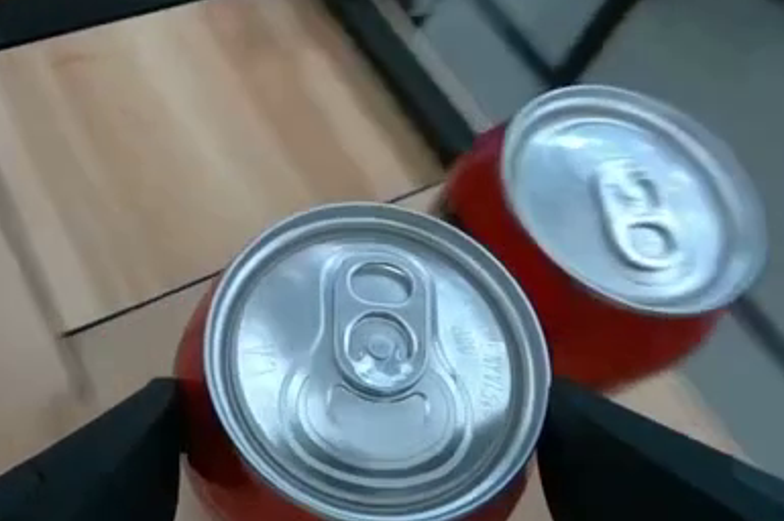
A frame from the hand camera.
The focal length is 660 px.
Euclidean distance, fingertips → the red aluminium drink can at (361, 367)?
The gap is 1.2 cm.
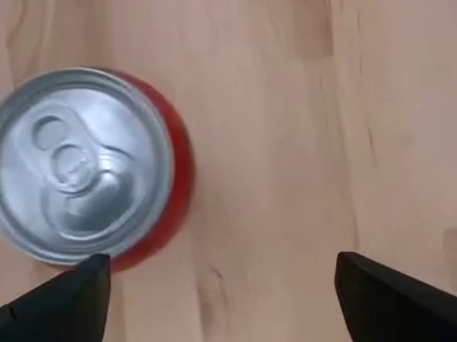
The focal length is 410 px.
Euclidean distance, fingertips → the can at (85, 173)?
The gap is 4.7 cm.
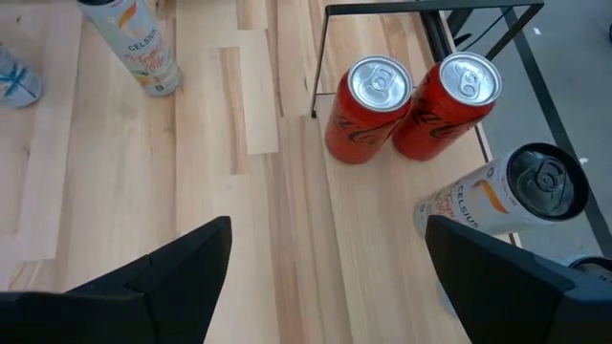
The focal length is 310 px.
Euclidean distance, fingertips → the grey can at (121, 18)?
The gap is 32.1 cm.
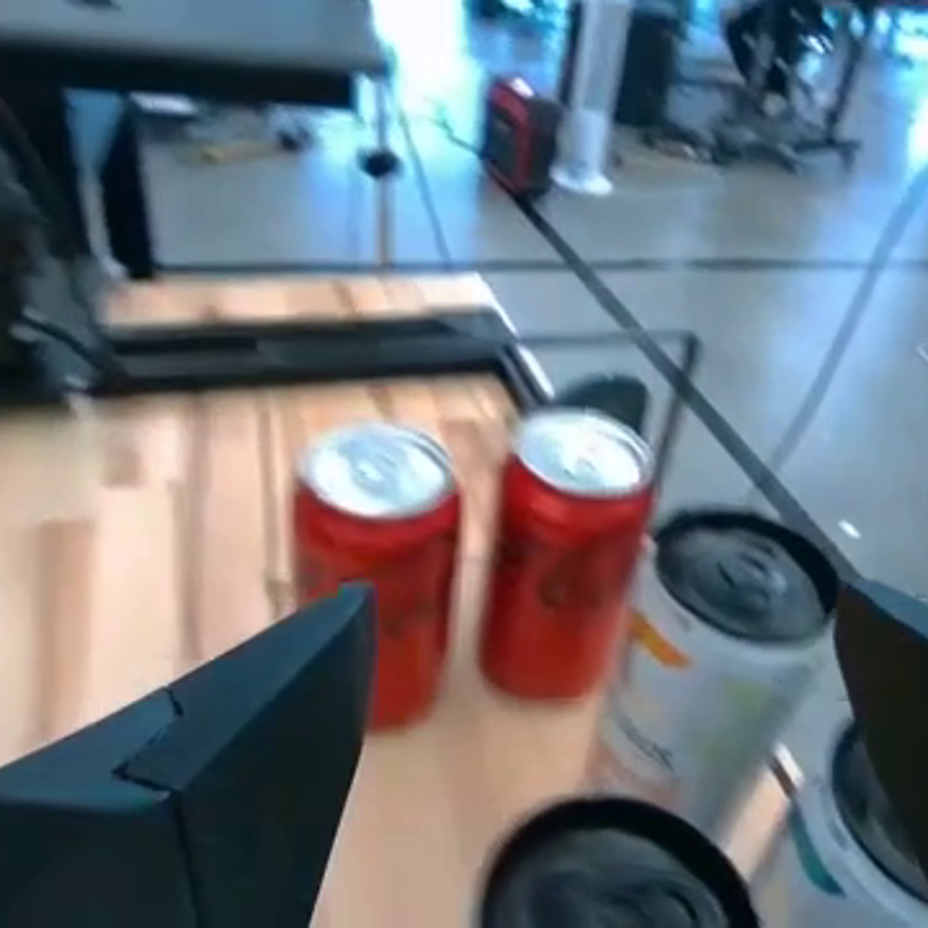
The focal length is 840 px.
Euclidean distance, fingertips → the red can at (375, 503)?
The gap is 19.0 cm.
